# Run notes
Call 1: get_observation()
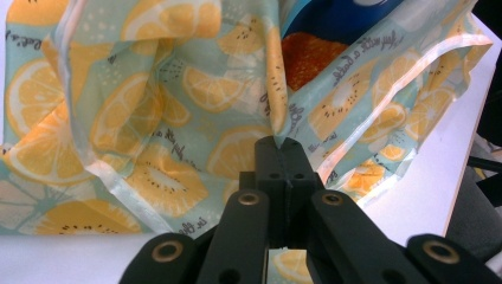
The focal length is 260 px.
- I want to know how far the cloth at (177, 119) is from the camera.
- 12.7 centimeters
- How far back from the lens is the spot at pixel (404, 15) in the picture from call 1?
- 12.4 centimeters
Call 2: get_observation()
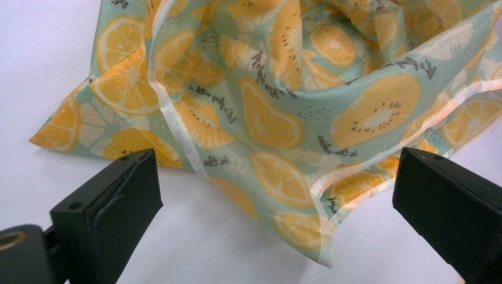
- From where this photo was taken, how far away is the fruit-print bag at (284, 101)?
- 11.8 centimeters
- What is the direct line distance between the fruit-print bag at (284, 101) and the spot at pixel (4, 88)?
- 18.6 centimeters
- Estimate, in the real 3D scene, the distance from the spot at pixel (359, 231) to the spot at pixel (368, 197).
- 2.9 centimeters
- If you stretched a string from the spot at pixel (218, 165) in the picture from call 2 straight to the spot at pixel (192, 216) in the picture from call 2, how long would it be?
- 5.4 centimeters
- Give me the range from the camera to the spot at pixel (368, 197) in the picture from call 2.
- 20.5 centimeters
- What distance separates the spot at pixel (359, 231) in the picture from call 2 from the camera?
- 19.4 centimeters
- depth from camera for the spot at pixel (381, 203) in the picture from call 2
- 20.8 centimeters
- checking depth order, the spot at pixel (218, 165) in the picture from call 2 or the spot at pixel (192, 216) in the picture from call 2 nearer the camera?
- the spot at pixel (218, 165) in the picture from call 2
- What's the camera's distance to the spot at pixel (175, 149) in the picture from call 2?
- 15.9 centimeters
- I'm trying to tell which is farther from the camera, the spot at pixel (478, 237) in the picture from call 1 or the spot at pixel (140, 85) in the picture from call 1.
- the spot at pixel (478, 237) in the picture from call 1
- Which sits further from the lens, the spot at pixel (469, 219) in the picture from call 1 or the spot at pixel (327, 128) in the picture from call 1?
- the spot at pixel (469, 219) in the picture from call 1
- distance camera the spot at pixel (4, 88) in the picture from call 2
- 16.9 centimeters
